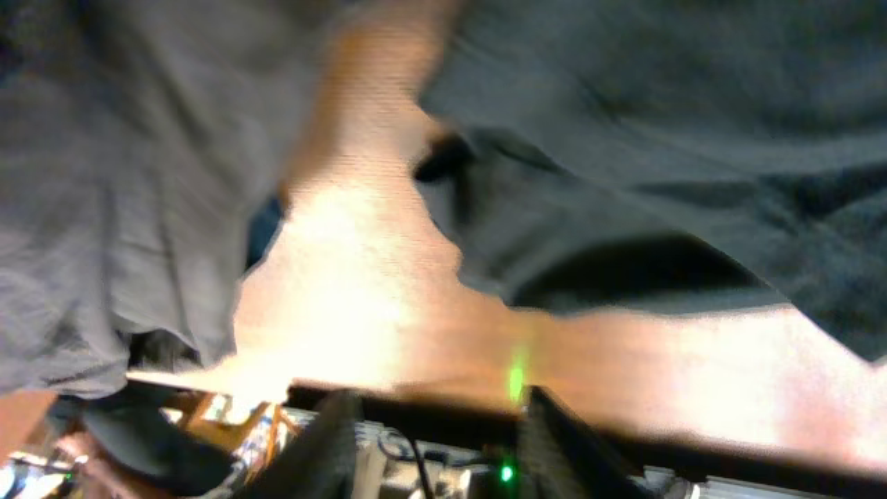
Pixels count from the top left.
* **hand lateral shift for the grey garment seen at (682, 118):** right: 0.056 m
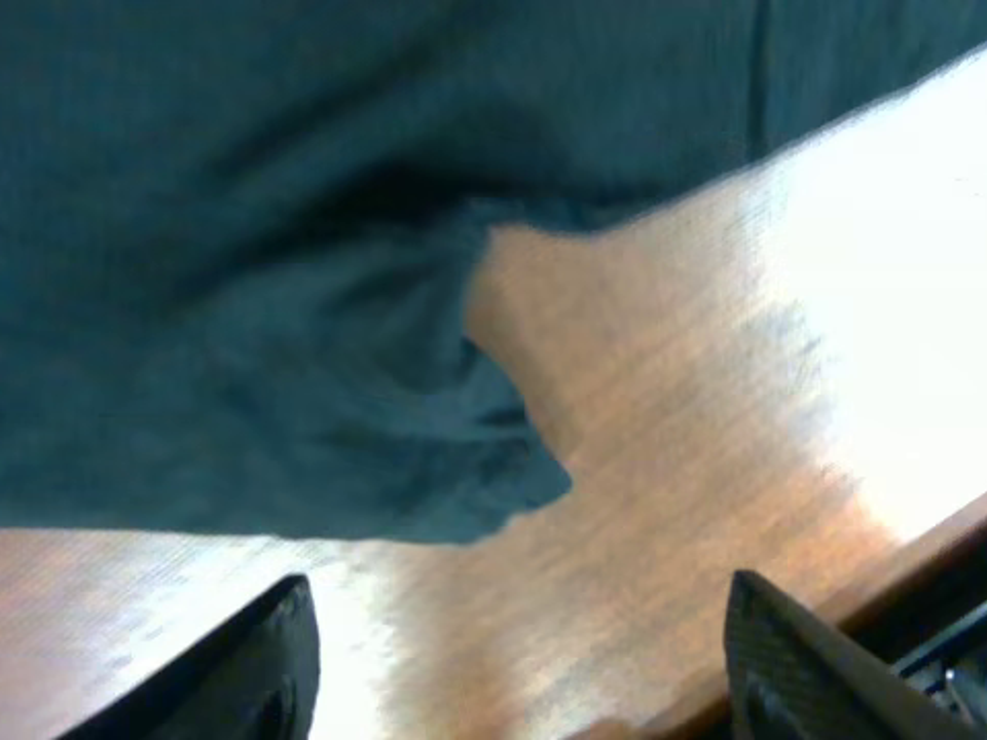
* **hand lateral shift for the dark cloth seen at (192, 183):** left: 0.073 m
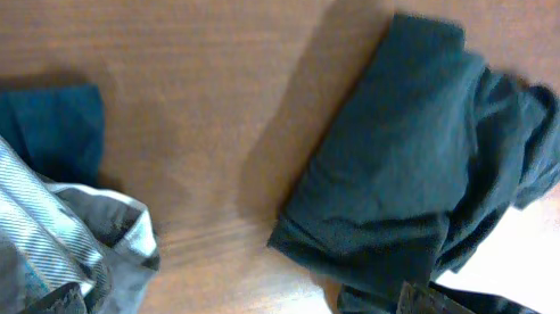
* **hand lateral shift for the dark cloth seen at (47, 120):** left: 0.141 m
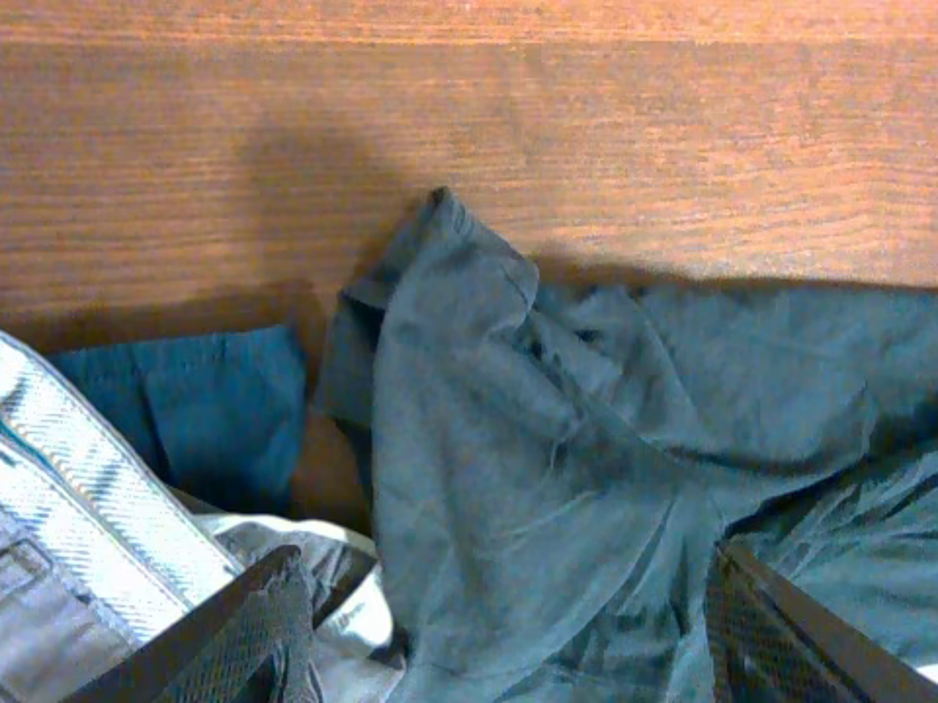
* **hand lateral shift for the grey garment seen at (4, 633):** left: 0.146 m
